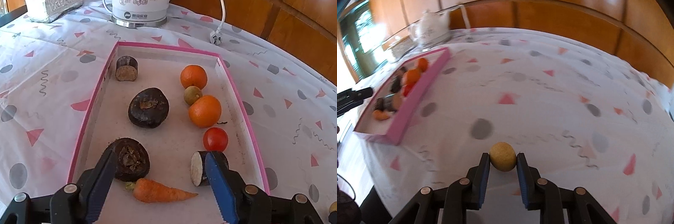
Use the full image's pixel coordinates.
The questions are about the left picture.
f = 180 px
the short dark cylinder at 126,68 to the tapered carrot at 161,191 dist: 171 mm
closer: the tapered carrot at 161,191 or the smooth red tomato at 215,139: the tapered carrot
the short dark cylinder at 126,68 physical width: 31 mm
